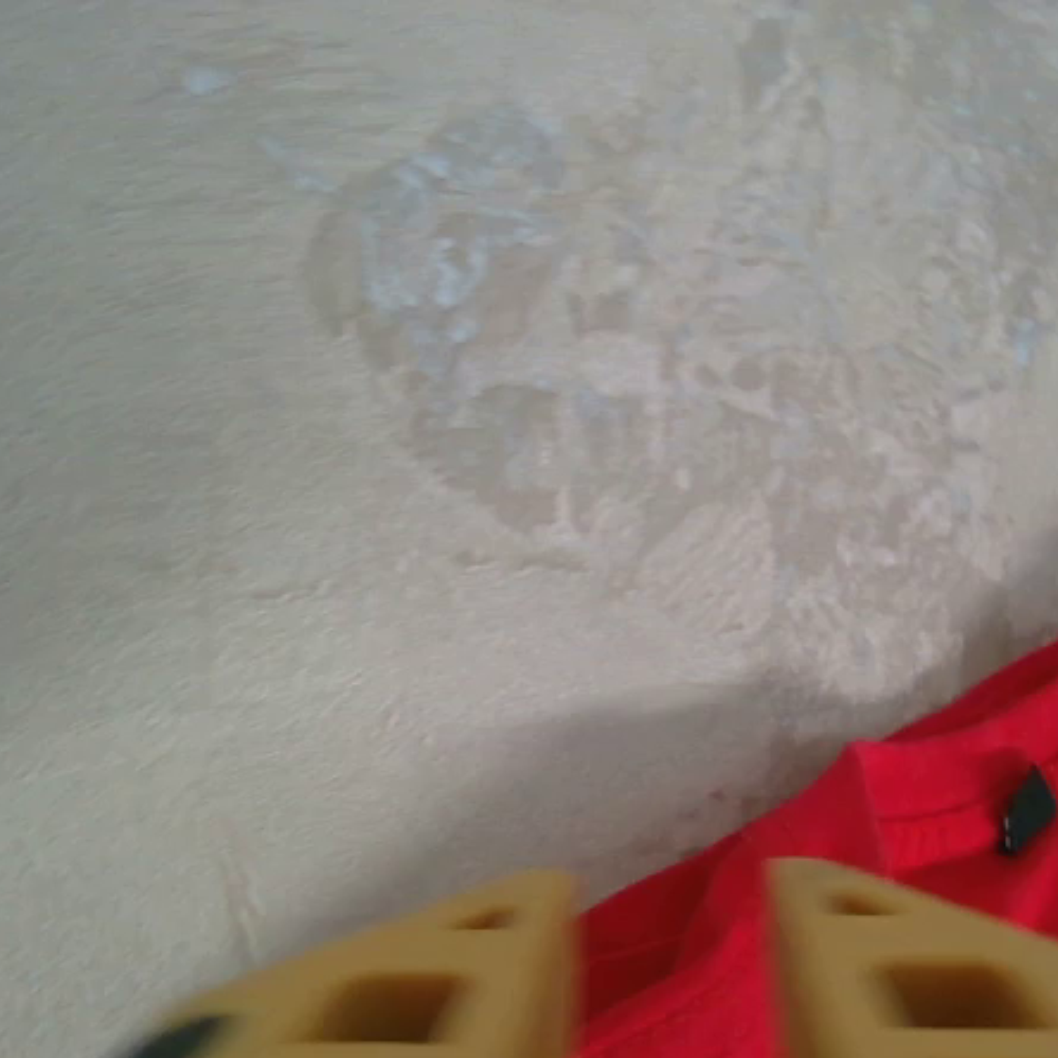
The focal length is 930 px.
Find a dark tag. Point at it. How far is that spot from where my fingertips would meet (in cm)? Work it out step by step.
Where the fingertips would meet: pixel (664, 902), depth ~ 9.4 cm
Dark tag: pixel (1025, 807), depth ~ 19.6 cm
Ahead = object depth - fingertip depth = 19.6 - 9.4 = 10.2 cm
Right of the fingertips ~ 7.8 cm
Down from the fingertips ~ 1.7 cm
Total distance = sqrt(ahead**2 + right**2 + down**2) = sqrt(10.2**2 + 7.8**2 + 1.7**2) = 13.0 cm
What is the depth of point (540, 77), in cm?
16.9
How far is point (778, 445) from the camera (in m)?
0.19
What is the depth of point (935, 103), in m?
0.23
